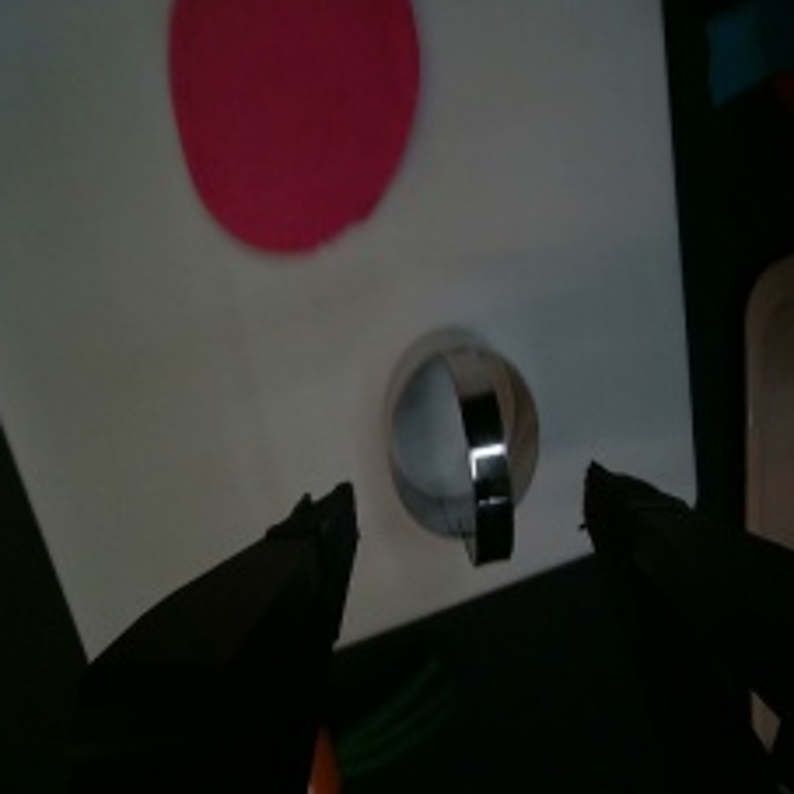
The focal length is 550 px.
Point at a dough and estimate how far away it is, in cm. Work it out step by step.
Location: (295, 117)
Opposite edges: (176, 122), (410, 122)
Size in the image = 410 − 176 = 234 px
Real size ≈ 8.5 cm
Depth = focal length × real size ÷ size in the image = 550 × 8.5 ÷ 234 = 20.0 cm
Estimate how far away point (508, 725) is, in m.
0.28
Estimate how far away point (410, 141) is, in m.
0.21
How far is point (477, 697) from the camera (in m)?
0.27
